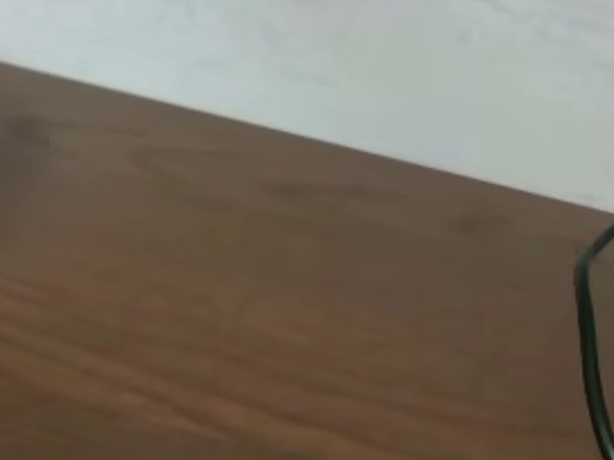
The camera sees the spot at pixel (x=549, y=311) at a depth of 43.4 centimetres.
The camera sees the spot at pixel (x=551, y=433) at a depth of 34.0 centimetres.
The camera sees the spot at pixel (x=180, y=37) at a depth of 62.4 centimetres.
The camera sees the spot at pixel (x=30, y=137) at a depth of 55.2 centimetres.
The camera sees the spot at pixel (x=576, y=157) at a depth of 59.1 centimetres.
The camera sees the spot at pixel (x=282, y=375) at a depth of 35.9 centimetres.
